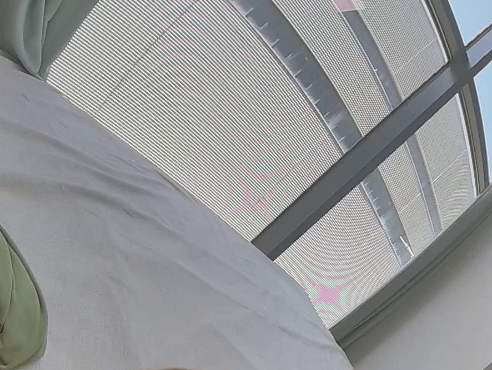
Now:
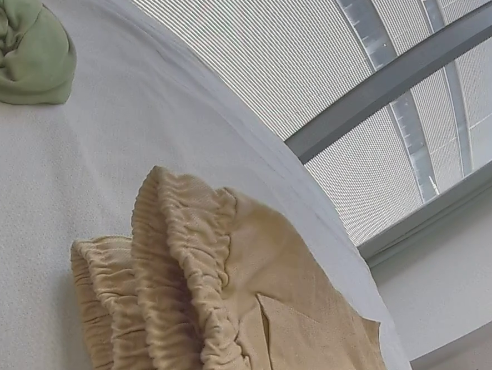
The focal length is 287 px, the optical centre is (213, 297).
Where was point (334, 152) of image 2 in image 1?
[308, 236]
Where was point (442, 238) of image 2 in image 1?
[422, 300]
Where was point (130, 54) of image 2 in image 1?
[99, 230]
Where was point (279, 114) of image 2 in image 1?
[254, 206]
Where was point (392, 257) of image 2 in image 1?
[375, 326]
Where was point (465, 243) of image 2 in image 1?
[444, 302]
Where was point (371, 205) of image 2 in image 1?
[349, 279]
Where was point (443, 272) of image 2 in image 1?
[427, 333]
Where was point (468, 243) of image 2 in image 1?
[448, 301]
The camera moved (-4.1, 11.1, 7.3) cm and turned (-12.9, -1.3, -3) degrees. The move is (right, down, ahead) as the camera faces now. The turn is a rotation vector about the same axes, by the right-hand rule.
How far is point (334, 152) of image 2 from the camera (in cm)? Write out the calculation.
Same point in image 1: (308, 236)
Lens distortion: too large to triangulate
Estimated depth ≈ 132.4 cm
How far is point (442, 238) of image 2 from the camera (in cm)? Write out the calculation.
Same point in image 1: (422, 300)
Lens distortion: too large to triangulate
Estimated depth ≈ 163.2 cm
